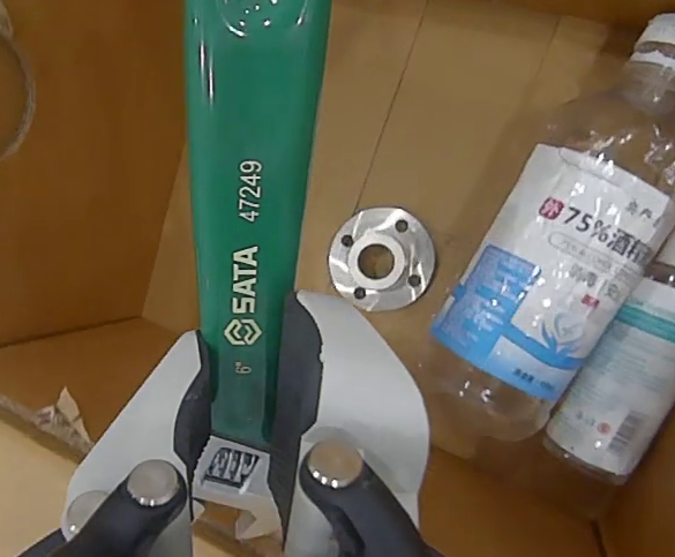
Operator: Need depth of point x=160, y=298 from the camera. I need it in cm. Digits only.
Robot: 34.7
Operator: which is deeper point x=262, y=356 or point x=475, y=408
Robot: point x=475, y=408
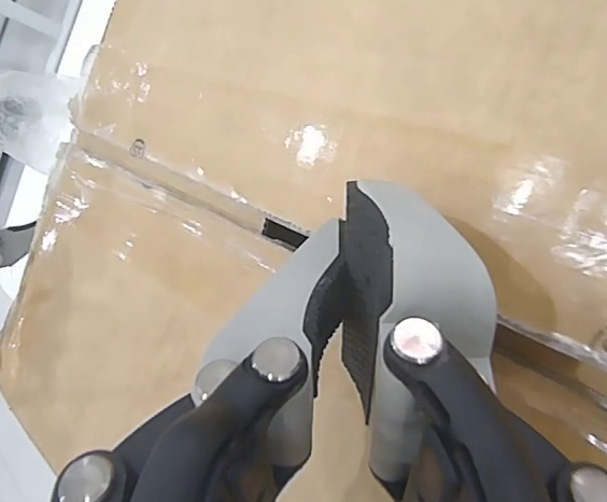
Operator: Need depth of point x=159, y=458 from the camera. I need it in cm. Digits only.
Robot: 7.3
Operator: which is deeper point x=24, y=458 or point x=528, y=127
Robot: point x=24, y=458
